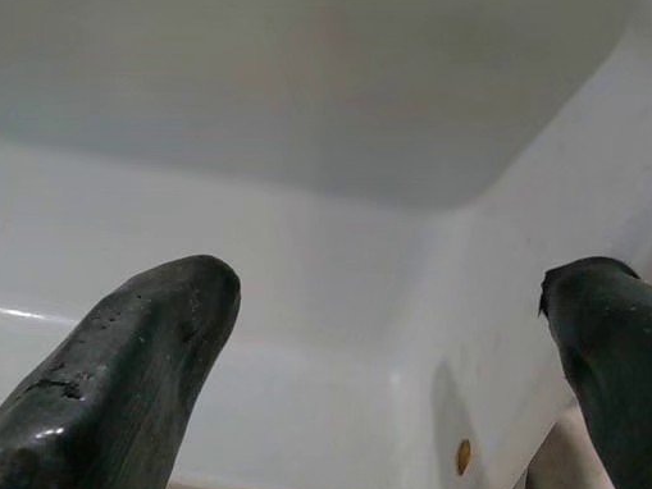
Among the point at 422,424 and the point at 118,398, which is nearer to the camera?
the point at 118,398

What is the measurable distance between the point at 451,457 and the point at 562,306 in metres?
0.115

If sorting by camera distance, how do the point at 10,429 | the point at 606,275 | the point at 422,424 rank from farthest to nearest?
the point at 422,424 > the point at 606,275 > the point at 10,429

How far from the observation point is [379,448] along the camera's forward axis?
22.4 cm

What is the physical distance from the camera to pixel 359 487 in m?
0.214

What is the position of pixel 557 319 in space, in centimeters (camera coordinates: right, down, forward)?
(4.3, 1.4, 9.3)

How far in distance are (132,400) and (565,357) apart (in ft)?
0.238

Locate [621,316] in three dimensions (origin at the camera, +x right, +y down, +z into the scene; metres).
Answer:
(0.045, 0.011, 0.076)

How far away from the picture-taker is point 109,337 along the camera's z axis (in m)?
0.066

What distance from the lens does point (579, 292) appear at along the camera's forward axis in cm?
8.7

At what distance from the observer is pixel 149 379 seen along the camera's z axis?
0.067 metres

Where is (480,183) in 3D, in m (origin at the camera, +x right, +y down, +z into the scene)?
(0.053, -0.021, 0.174)

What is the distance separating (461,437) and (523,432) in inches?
1.94

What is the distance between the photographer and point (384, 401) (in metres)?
0.236

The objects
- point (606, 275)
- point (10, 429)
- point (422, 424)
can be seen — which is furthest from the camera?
point (422, 424)

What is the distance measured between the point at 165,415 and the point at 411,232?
142 mm

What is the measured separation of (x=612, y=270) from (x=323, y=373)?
0.174 m

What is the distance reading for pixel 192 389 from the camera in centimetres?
8.4

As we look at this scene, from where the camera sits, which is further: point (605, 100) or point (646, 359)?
point (605, 100)

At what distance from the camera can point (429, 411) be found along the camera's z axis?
0.214 metres

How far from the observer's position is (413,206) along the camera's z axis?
0.193 m

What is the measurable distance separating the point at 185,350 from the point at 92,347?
1.7 cm
